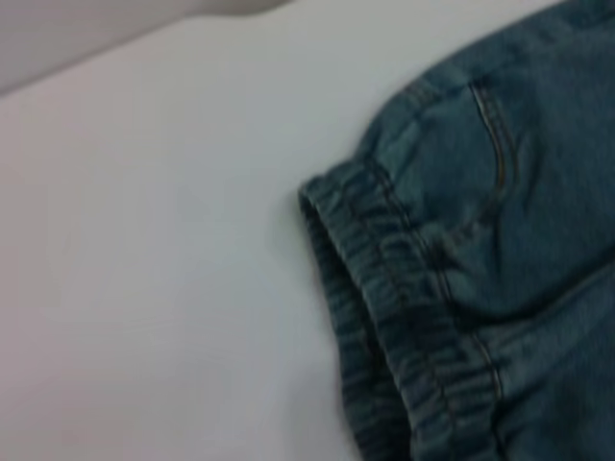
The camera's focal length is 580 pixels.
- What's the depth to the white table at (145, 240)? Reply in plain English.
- The white table at (145, 240) sits about 35.1cm away.
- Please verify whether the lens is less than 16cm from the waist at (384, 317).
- nope
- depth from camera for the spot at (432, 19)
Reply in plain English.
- About 38.3cm.
